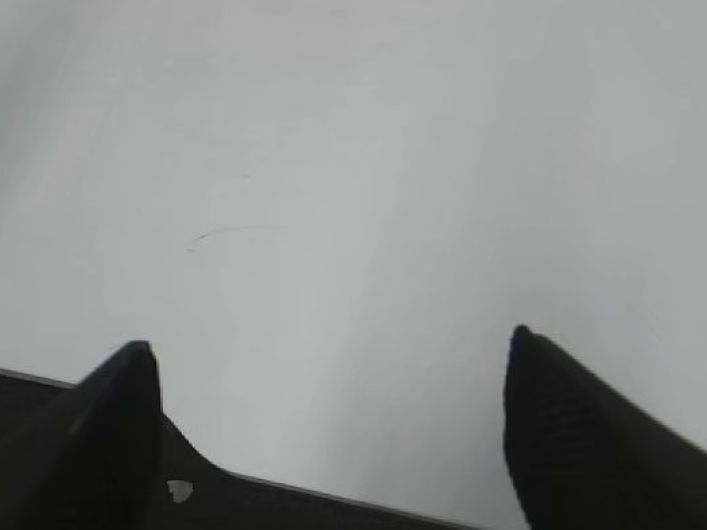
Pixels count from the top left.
What distance separates the spot at pixel <466, 12> from the spot at pixel <341, 219> (mm)? Format: JSON
Answer:
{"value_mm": 181}
What's the camera's distance to the faint curved scuff located at <201, 237> (mm)? Format: JSON
Answer:
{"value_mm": 373}
Is the spot at pixel <72, 92> further away from the camera than the spot at pixel <138, 280>? Format: JSON
Answer:
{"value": true}
200 millimetres: is the spot at pixel <466, 12> farther than that from the camera? Format: JSON
Answer:
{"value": true}
How far does the camera sit from the spot at pixel <300, 470> (mm)? Format: JSON
Answer:
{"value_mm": 315}
